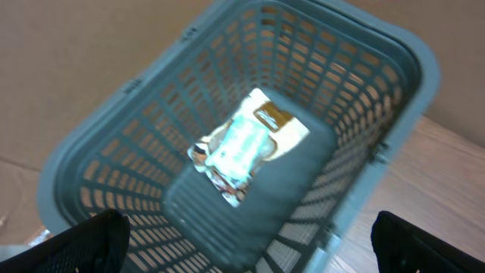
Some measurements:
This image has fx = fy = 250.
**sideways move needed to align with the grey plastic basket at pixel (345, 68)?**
Estimate: 163 mm right.

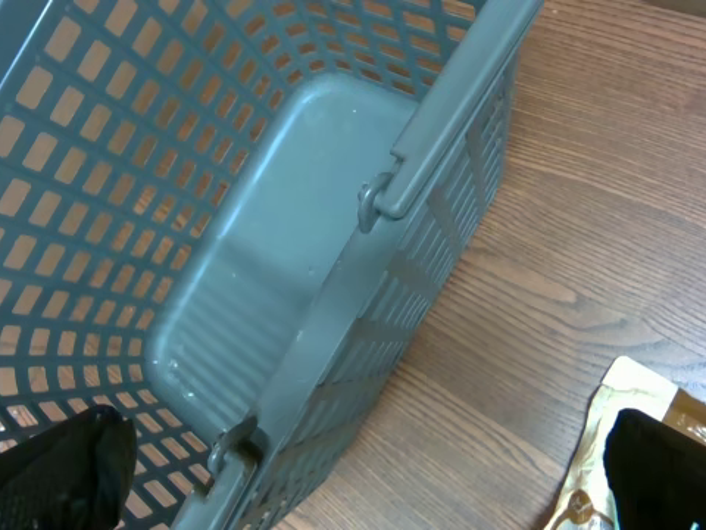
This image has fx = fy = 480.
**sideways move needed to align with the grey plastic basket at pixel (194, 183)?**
Estimate: 150 mm left.

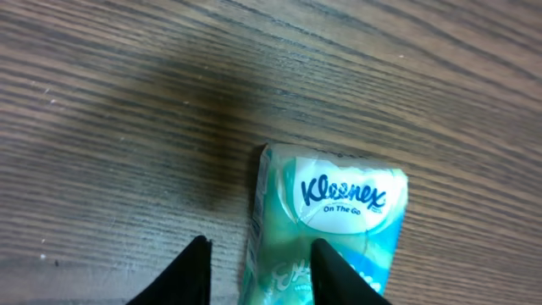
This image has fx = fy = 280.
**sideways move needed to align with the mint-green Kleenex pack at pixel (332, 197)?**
Estimate: 21 mm right.

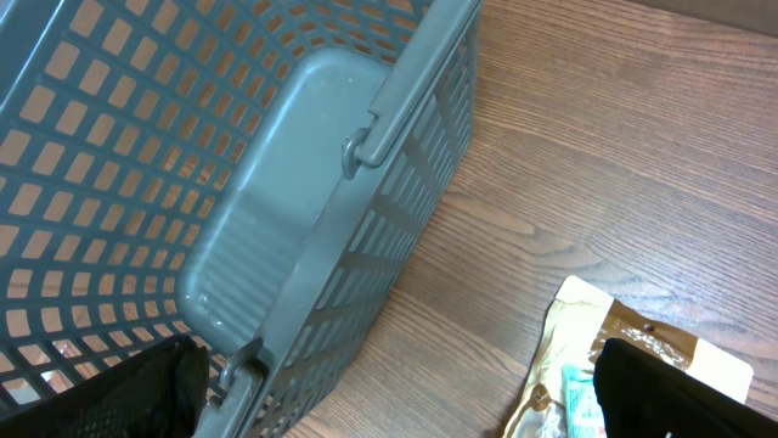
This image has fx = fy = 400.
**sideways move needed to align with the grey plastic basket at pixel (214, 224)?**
Estimate: 208 mm left.

